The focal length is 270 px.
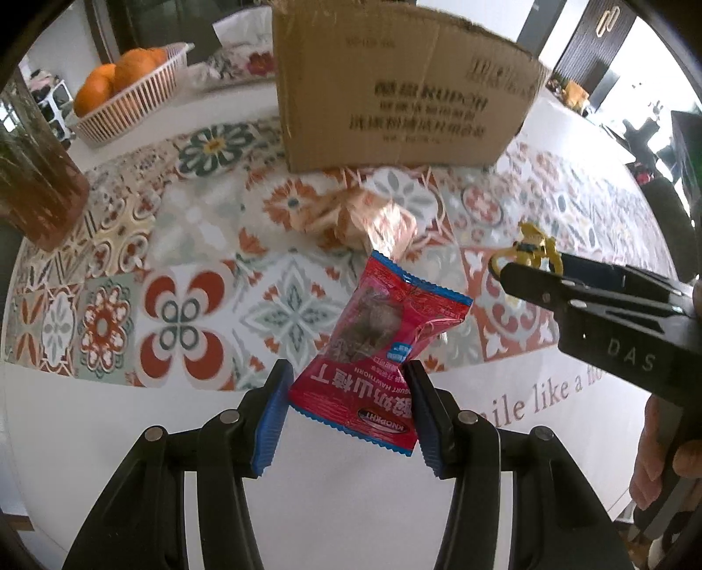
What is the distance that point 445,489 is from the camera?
155 mm

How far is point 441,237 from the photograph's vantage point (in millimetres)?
222

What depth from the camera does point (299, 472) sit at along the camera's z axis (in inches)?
6.06

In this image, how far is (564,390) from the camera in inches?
7.31

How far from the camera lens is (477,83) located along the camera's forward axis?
0.480 feet

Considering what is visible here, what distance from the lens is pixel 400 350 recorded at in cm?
9.8

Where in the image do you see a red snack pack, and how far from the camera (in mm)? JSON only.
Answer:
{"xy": [377, 347], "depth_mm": 101}

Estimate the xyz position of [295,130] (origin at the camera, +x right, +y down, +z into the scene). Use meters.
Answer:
(-0.041, -0.130, 0.178)

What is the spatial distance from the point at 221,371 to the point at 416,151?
0.25 meters

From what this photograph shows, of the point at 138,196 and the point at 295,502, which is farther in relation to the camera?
the point at 138,196

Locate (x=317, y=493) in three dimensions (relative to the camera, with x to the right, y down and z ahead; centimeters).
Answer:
(-2.1, 13.4, 15.0)

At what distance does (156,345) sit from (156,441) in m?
0.15

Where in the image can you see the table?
[132,439]

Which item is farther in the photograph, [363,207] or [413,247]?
[413,247]

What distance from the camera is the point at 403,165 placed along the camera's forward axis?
24.6 centimetres

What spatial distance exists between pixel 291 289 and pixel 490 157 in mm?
252

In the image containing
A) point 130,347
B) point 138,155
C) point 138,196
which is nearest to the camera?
point 130,347

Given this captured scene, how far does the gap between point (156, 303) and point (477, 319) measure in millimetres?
262

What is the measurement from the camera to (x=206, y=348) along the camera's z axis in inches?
6.88
